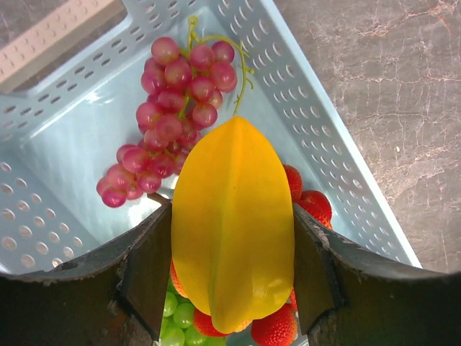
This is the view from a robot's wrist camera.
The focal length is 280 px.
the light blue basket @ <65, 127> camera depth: 21.7 cm
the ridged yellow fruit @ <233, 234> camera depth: 10.6 cm
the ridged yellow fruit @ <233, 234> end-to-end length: 8.6 cm
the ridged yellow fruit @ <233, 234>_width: 5.2 cm
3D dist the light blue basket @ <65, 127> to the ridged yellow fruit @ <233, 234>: 18.2 cm
